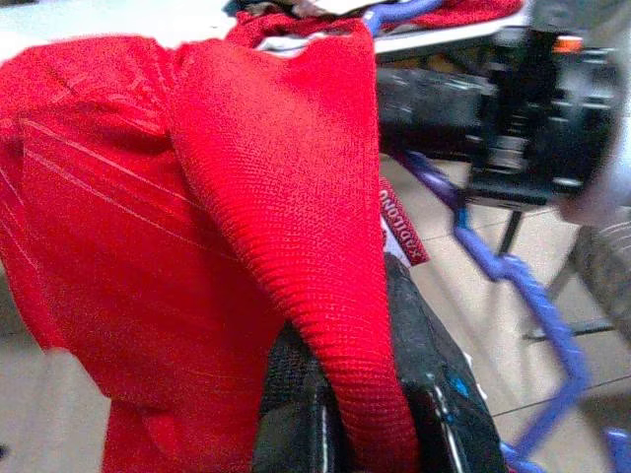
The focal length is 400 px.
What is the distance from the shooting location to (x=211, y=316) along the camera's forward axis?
0.126 m

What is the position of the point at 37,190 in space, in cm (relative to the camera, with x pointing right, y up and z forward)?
(-8.4, 1.4, 11.9)

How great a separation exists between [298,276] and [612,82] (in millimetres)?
134

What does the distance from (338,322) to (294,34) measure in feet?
2.251

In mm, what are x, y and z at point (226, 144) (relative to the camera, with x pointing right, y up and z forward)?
(-20, 21, 88)

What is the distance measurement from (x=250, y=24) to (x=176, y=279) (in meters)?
0.692

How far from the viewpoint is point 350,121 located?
0.301 feet

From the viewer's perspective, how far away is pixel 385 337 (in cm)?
5.9

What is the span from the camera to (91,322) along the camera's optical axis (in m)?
0.135

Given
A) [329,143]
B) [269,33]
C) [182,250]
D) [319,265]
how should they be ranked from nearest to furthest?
[319,265], [329,143], [182,250], [269,33]

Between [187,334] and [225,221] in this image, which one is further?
[187,334]

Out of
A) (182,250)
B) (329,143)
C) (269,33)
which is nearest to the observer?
(329,143)

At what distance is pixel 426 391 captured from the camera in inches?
2.17

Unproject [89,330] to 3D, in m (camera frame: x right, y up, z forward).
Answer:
(-0.080, -0.033, 0.139)

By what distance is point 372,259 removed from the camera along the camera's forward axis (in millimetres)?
66

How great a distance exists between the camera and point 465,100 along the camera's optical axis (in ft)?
0.497

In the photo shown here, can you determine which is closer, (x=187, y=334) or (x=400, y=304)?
(x=400, y=304)

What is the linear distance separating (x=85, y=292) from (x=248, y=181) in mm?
87

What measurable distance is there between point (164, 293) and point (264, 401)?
7.0 centimetres

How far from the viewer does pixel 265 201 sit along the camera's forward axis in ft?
0.234

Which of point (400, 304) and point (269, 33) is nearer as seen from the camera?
point (400, 304)

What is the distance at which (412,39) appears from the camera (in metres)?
0.643
